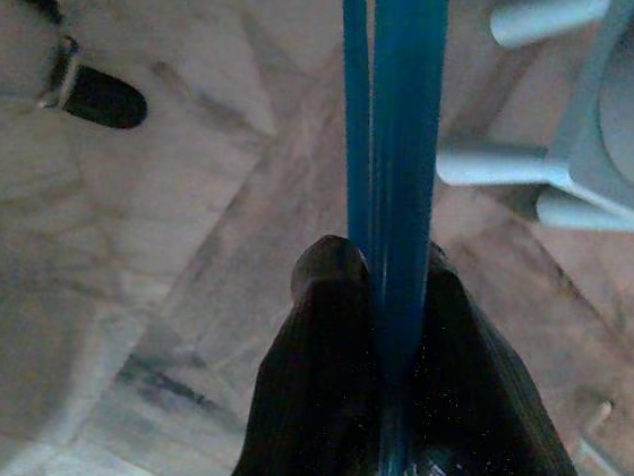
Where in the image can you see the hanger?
[405, 125]

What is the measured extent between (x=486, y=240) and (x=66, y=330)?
72.9cm

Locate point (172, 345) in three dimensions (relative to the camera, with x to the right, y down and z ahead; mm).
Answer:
(-233, 173, 751)

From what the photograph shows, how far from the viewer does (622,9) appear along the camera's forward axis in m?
0.532

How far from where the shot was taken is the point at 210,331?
76.0 cm

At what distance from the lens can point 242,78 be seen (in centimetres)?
68.2

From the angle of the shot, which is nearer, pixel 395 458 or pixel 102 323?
pixel 395 458

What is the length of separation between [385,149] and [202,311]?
2.388ft

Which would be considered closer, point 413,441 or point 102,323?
point 413,441

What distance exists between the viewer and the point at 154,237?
0.705m

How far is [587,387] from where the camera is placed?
99.7 centimetres

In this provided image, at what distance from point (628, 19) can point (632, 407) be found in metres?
0.911

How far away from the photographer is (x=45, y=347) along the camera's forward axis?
71.0 cm

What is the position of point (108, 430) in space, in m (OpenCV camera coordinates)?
(-0.340, 0.312, 0.764)

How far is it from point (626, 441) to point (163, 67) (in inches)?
49.75

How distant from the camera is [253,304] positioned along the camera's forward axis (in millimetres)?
767

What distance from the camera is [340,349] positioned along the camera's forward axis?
0.063 meters

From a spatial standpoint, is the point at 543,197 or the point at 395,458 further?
the point at 543,197
